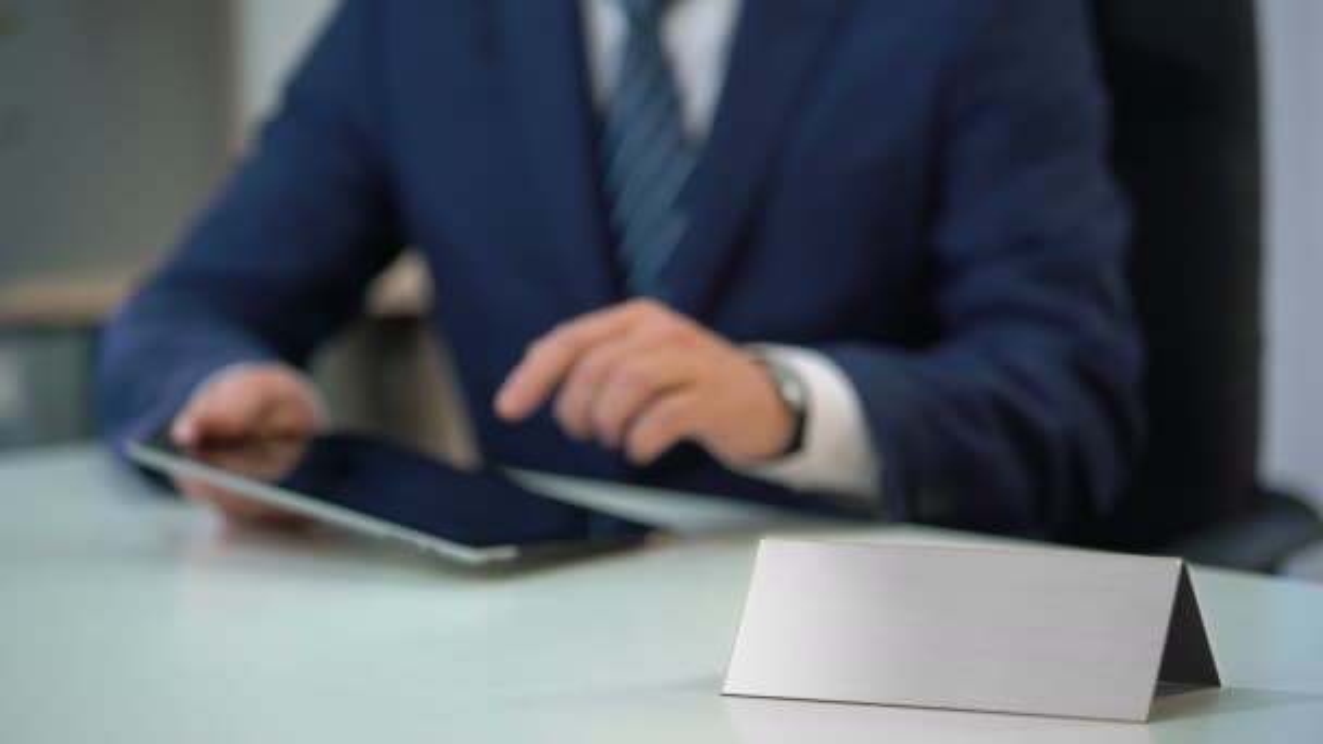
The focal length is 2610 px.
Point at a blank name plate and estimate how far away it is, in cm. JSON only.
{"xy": [967, 627], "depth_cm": 89.3}
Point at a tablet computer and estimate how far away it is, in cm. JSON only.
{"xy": [392, 494], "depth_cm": 120.2}
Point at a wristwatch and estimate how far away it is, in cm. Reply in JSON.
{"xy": [788, 399], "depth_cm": 132.5}
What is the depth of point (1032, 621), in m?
0.888
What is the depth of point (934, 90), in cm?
153.8
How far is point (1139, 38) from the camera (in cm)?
154.5
